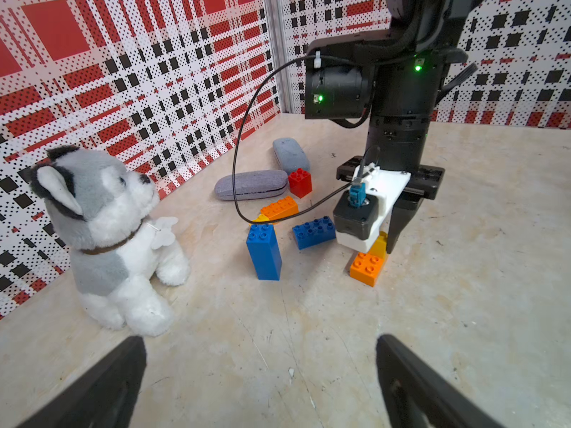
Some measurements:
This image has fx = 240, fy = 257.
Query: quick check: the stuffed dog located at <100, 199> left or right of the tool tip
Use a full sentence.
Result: For alignment with the stuffed dog located at <100, 199>, the direction of travel is left.
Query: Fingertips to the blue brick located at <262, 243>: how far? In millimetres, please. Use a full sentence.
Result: Measured from the fingertips, the blue brick located at <262, 243> is 213 millimetres away.
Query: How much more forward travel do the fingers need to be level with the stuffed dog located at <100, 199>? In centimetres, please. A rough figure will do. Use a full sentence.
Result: The approach depth from the fingertips to the stuffed dog located at <100, 199> is about 17 centimetres.
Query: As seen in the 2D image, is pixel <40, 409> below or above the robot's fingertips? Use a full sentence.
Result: In the 2D image, pixel <40, 409> is below the robot's fingertips.
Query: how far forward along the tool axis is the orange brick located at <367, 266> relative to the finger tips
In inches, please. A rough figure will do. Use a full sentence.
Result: Depth-wise, along the approach, the orange brick located at <367, 266> lies in front of the fingers by 8 inches.
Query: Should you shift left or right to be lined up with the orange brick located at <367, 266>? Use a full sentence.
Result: Measured against the claw, the orange brick located at <367, 266> lies right.
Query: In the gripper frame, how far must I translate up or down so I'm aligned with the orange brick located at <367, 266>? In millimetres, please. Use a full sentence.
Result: In the gripper frame, the vertical correction needed to align with the orange brick located at <367, 266> is 118 millimetres down.
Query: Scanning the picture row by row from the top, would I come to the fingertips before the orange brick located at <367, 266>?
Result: No.
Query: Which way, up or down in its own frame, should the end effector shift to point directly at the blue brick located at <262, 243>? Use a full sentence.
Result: In the gripper frame, pointing straight at the blue brick located at <262, 243> requires the gripper to move down.
